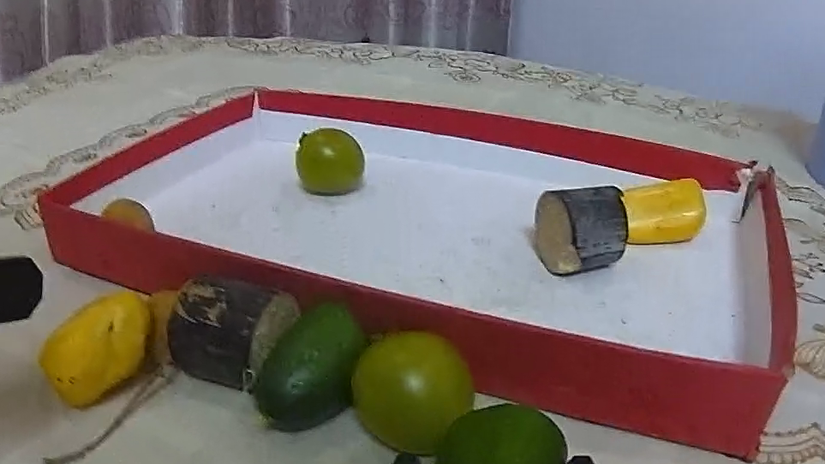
Using a camera frame where z increases straight out from the lens, is the z value of the cucumber larger than that of the dark-and-yellow stub at (618,226)?
no

If the dark-and-yellow stub at (618,226) slid steadily leftward across the picture while the dark stub at (224,327) stayed put, would their side-to-side gap shrink at first?
yes

If someone named the wrong side of the dark-and-yellow stub at (618,226) for the dark stub at (224,327) from the camera's view, which side would the error say: left or right?
right

If a waterline drawn on the image rose steadily from its bottom edge, which of the cucumber or the dark-and-yellow stub at (618,226) would it reach first?
the cucumber

